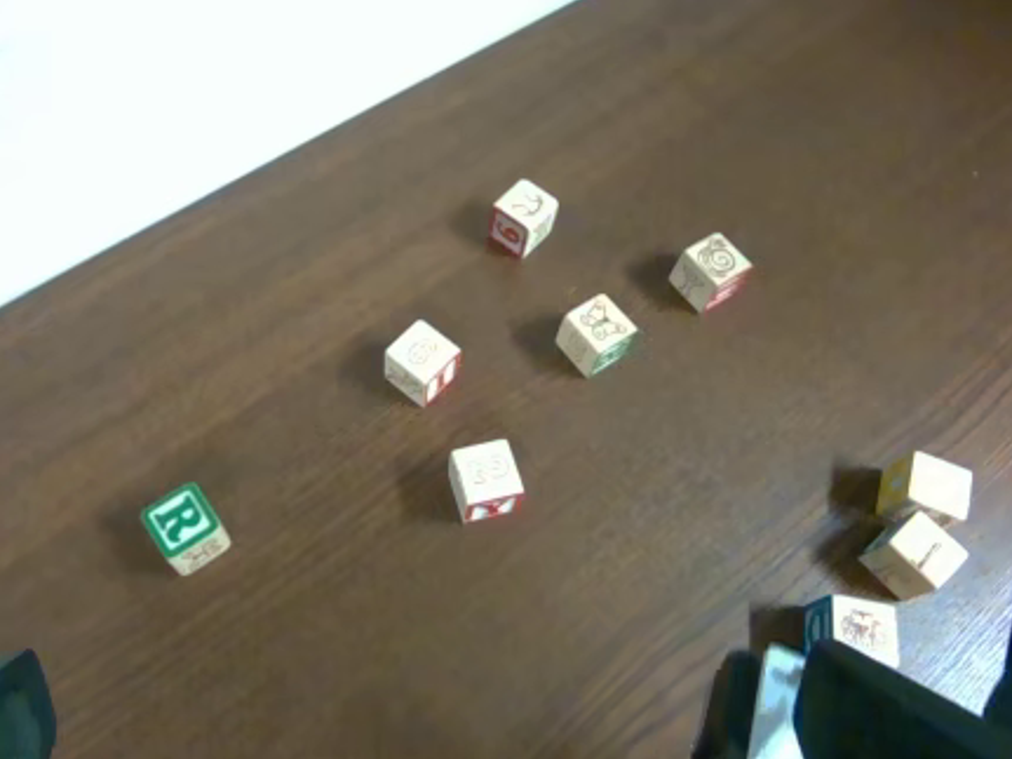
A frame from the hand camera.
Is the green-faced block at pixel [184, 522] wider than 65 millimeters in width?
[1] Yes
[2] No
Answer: [2] No
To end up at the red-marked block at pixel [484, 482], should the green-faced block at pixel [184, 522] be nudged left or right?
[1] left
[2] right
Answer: [2] right
